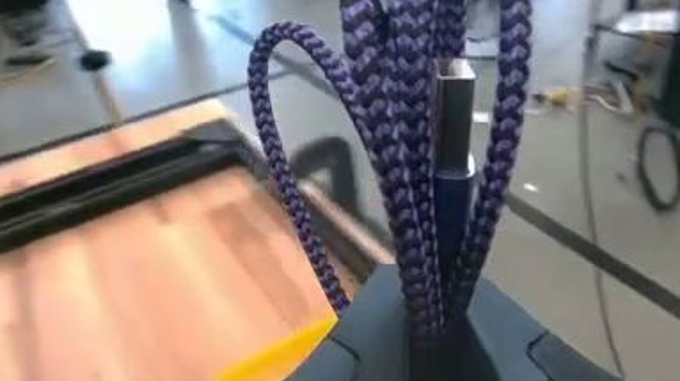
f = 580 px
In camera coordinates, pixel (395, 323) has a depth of 7.8 cm.
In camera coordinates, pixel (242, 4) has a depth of 399.0 cm.
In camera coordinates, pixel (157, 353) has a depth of 42.9 cm.
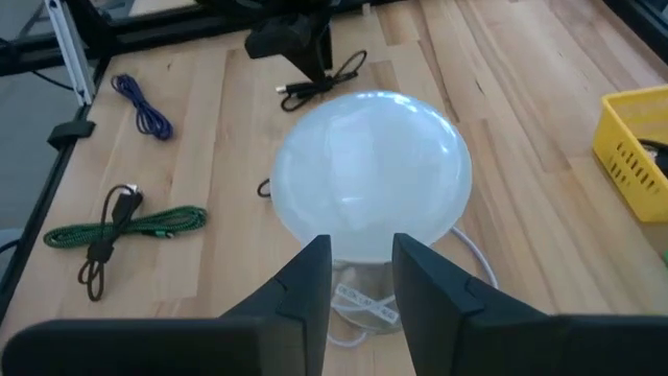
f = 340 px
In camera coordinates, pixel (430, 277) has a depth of 7.5 cm.
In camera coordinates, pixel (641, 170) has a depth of 26.8 cm.
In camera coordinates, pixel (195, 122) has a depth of 42.9 cm.
